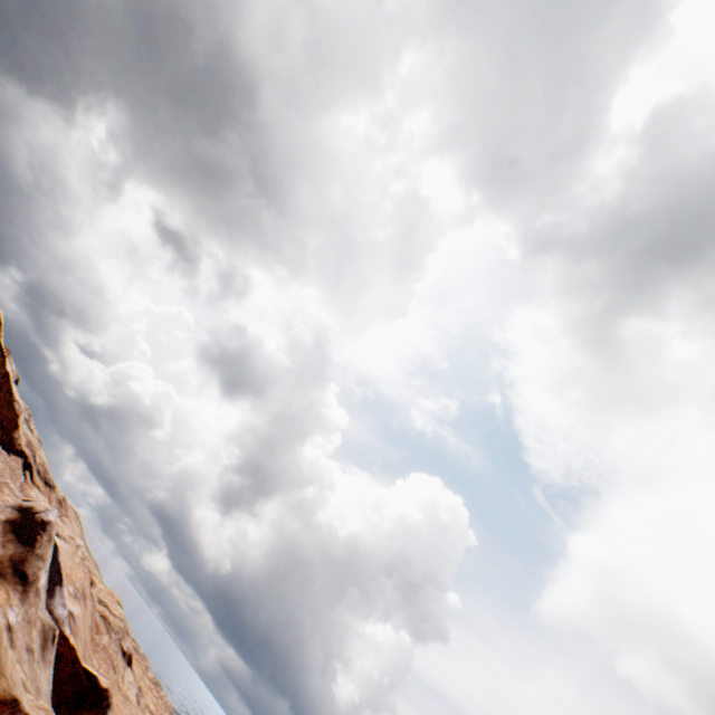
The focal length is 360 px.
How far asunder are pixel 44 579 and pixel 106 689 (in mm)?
9907

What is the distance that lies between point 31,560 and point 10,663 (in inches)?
622

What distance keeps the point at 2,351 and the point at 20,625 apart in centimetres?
3554

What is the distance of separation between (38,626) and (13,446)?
33.7 m

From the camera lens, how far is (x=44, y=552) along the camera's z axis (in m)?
19.7

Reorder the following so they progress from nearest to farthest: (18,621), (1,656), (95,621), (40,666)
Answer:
(1,656) → (18,621) → (40,666) → (95,621)

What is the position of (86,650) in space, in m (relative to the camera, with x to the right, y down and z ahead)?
(-20.71, 22.42, 27.33)

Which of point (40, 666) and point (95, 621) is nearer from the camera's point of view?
point (40, 666)

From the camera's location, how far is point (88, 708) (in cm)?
2220

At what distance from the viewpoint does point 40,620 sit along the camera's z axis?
18500 millimetres

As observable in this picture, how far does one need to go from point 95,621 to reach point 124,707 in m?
6.99

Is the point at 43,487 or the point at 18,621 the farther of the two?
the point at 43,487

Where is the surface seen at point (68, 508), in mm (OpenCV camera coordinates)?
(-41047, 21516, 50812)

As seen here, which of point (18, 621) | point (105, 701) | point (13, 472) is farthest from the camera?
point (13, 472)

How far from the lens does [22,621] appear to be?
666 inches

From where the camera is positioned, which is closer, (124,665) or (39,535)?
(39,535)

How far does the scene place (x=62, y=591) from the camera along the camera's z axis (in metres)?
24.9

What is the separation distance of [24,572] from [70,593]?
10375 millimetres

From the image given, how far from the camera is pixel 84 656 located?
1048 inches

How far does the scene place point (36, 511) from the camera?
20453mm

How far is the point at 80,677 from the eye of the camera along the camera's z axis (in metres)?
22.6

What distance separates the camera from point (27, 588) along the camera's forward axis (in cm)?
1798

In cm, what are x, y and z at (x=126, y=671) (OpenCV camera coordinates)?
(-2125, 2897, 3294)
